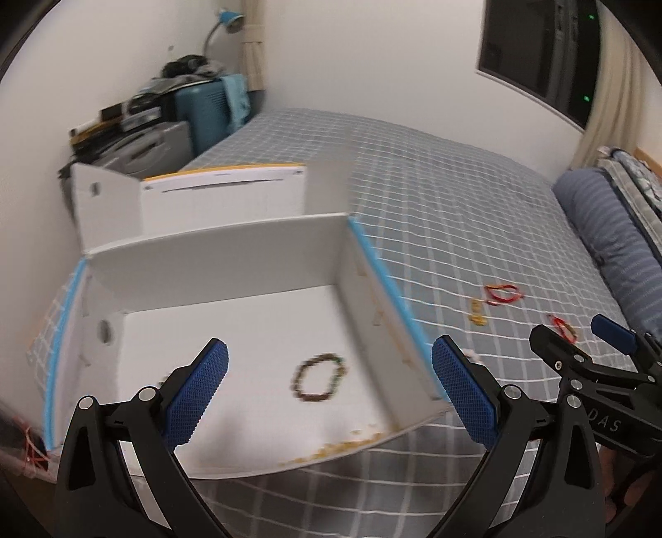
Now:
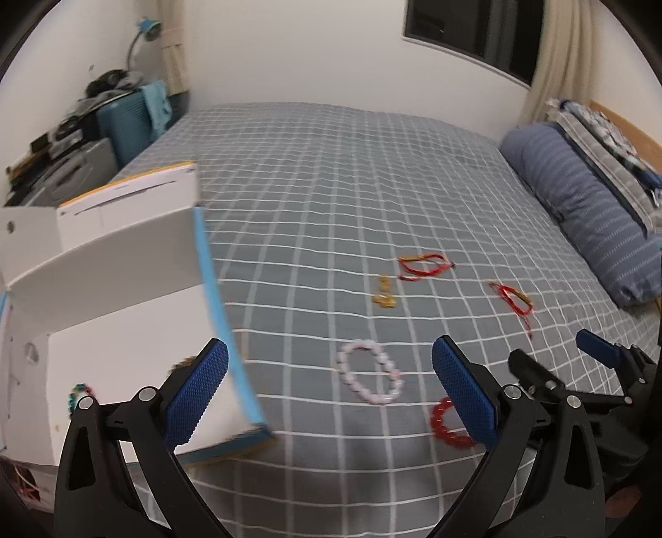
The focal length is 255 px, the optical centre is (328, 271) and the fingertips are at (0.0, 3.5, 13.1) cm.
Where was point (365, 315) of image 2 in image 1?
[464, 330]
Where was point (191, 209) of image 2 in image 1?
[346, 217]
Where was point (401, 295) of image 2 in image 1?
[487, 316]
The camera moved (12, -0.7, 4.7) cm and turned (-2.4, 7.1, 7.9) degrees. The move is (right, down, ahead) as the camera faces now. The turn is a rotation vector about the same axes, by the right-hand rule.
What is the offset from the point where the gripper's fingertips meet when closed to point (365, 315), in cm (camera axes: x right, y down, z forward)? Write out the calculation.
In image 1: (464, 330)
Lens distortion: too large to triangulate
Depth ≈ 30.4 cm
Right of the camera ≈ 4.4 cm
Down from the camera ≈ 5.4 cm
From the fingertips = (right, down, depth) − fingertips = (4.4, 5.4, 30.4) − (0.0, 3.5, 13.1) = (4.4, 1.9, 17.3) cm
Would closing now pinch that exact spot? no
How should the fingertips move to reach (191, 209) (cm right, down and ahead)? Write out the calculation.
In image 1: (346, 217)
Lens distortion: too large to triangulate
Depth ≈ 23.7 cm
Right of the camera ≈ -14.5 cm
Down from the camera ≈ -6.6 cm
From the fingertips = (right, down, depth) − fingertips = (-14.5, -6.6, 23.7) − (0.0, 3.5, 13.1) = (-14.5, -10.1, 10.6) cm
Would closing now pinch that exact spot? no
